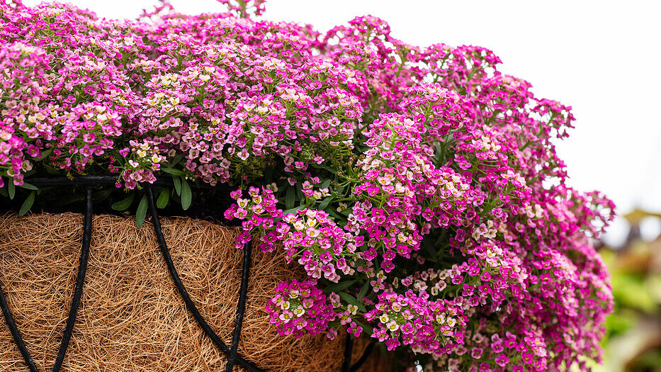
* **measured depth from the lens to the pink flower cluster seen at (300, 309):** 41 cm
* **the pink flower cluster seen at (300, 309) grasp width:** 3 cm
